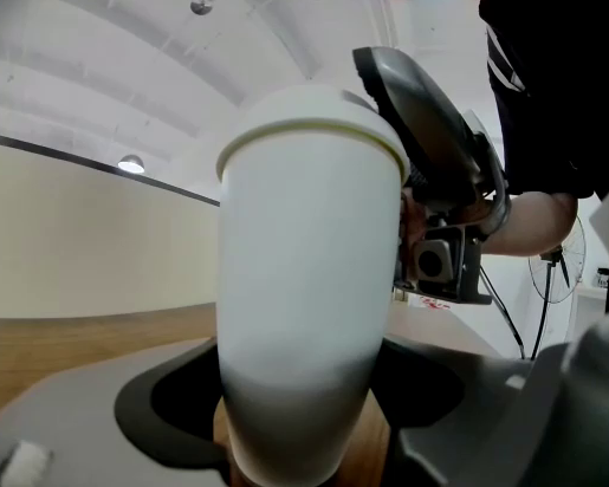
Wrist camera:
Query: Tell me the distance from the camera to the bottle at 298,306.
(a) 95 mm
(b) 60 mm
(c) 236 mm
(d) 149 mm
Result: b
Query: I'm trying to tell which is farther from the camera, the point at 245,290 or the point at 194,135.
(a) the point at 245,290
(b) the point at 194,135
Result: b
Query: Distance of the point at 284,164 from the lens?
(a) 38 mm
(b) 62 mm
(c) 23 mm
(d) 102 mm
Result: b
Query: If I'm looking through this camera, how far away is the point at 155,196?
(a) 302 mm
(b) 143 mm
(c) 32 mm
(d) 68 mm
Result: a
Query: Does the point at 144,325 sit beyond the 150 mm mark from the camera?
(a) No
(b) Yes
Result: b
Query: Could you estimate how far the point at 292,333 is from the camera?
(a) 59 mm
(b) 32 mm
Result: a
Query: does the camera sit more than 30 mm from the point at 239,293
(a) No
(b) Yes
Result: b
